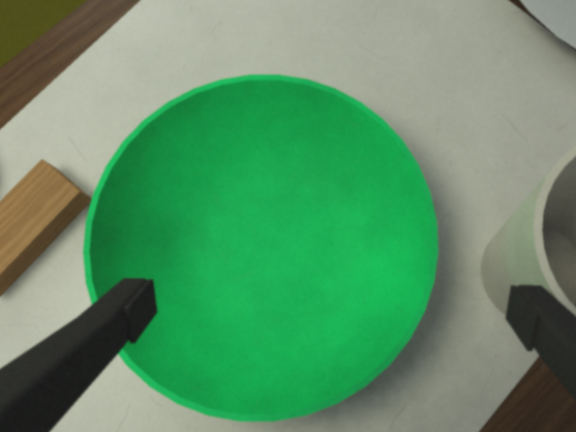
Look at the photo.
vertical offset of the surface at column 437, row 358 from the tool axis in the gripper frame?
down: 8.2 centimeters
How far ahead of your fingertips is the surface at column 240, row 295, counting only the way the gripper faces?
10.5 centimeters
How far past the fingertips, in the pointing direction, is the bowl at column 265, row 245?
11.9 centimeters
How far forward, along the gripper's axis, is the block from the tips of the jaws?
11.0 centimeters
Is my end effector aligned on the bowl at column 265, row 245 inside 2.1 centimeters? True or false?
false
